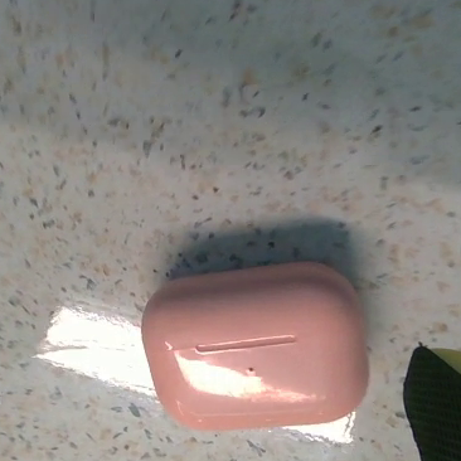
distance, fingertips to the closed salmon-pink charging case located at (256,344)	37 millimeters.
